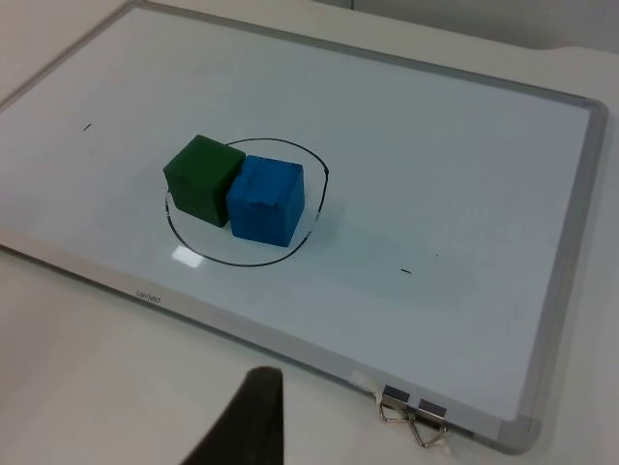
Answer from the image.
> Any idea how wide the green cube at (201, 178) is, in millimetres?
It's about 55 mm across.
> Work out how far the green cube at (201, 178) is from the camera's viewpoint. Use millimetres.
That's 470 mm.
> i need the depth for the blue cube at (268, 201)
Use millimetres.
I'd estimate 450 mm.
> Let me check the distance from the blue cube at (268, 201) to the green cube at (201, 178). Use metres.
approx 0.061 m
